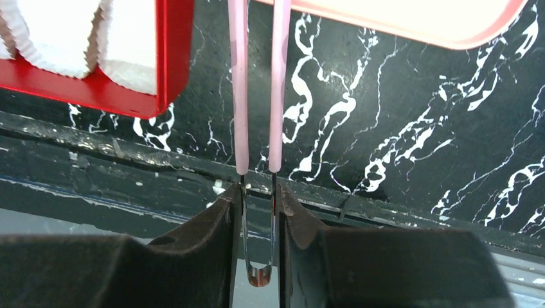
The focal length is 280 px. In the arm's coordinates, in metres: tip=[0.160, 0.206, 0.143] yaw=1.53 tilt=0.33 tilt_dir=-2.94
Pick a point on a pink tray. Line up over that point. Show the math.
Pink tray: at (451, 24)
Where the gripper would land: (274, 101)
Offset right in the image ≈ 0.139 m
Offset up in the image ≈ 0.068 m
Image right, in the arm's axes = (cos(yaw), sin(yaw)) = (cos(1.53), sin(1.53)) = (0.041, 0.999)
Image up, in the arm's axes = (-sin(yaw), cos(yaw)) = (-0.999, 0.041)
Move = offset right × image right + offset up × image up = 0.139 × (0.041, 0.999) + 0.068 × (-0.999, 0.041) = (-0.062, 0.142) m
Target = tip + move = (0.160, 0.206) + (-0.062, 0.142) = (0.098, 0.348) m
Length of the move = √((-0.062)² + 0.142²) = 0.155 m
Lined up to begin with (within 0.02 m)? 0.155 ≥ 0.02, so no
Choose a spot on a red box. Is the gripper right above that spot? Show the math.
Red box: at (93, 92)
Where the gripper would land: (274, 101)
Offset right in the image ≈ -0.141 m
Offset up in the image ≈ 0.021 m
Image right, in the arm's axes = (cos(yaw), sin(yaw)) = (cos(1.53), sin(1.53)) = (0.041, 0.999)
Image up, in the arm's axes = (-sin(yaw), cos(yaw)) = (-0.999, 0.041)
Move = offset right × image right + offset up × image up = -0.141 × (0.041, 0.999) + 0.021 × (-0.999, 0.041) = (-0.027, -0.140) m
Target = tip + move = (0.160, 0.206) + (-0.027, -0.140) = (0.133, 0.066) m
Length of the move = √((-0.027)² + (-0.140)²) = 0.143 m
Lined up (within 0.02 m)? 0.143 ≥ 0.02, so no
